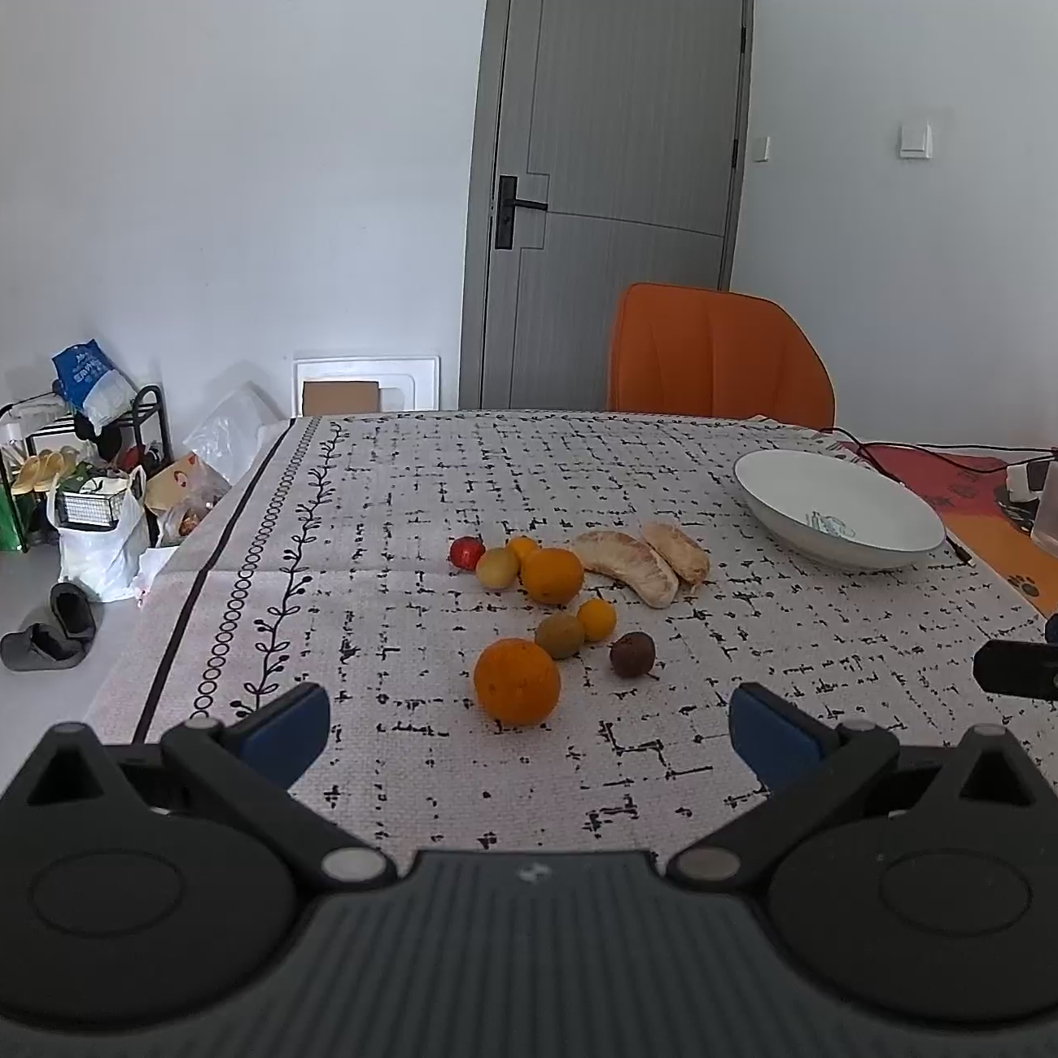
If this image were projected onto a see-through screen, is the white bowl at [839, 512] on the left or right for viewers behind the screen? Return JSON.
Answer:
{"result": "left"}
Which way, right or left, should the robot turn its wrist to bring the white bowl at [839, 512] to the middle of the picture? Return JSON.
Answer:
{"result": "right"}
